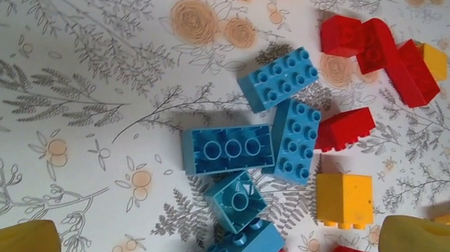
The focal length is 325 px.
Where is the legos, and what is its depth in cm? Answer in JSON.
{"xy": [232, 149], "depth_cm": 23.6}
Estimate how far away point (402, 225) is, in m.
0.08
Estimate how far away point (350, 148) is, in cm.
30.3
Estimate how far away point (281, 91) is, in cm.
25.4
